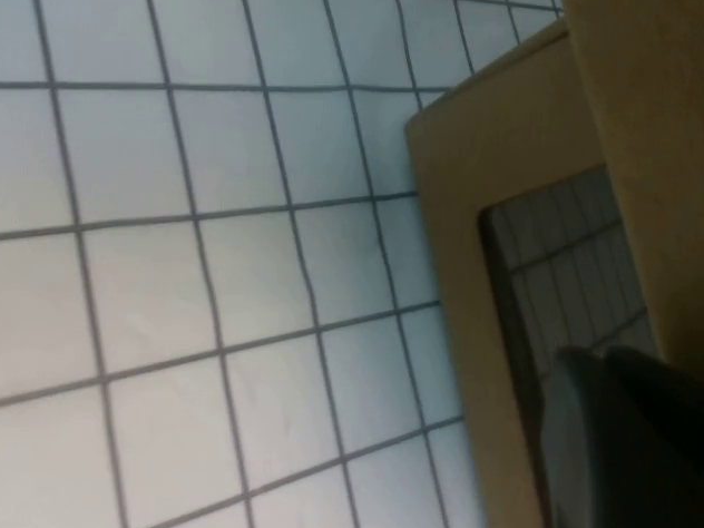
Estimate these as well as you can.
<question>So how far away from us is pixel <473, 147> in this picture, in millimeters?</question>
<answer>281mm</answer>
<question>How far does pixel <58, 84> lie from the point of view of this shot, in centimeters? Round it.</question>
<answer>24cm</answer>
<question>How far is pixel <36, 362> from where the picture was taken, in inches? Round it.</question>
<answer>8in</answer>
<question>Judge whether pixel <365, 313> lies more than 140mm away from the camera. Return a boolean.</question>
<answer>true</answer>
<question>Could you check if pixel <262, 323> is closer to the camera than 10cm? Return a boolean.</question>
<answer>false</answer>
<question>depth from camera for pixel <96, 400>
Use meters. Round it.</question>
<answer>0.22m</answer>
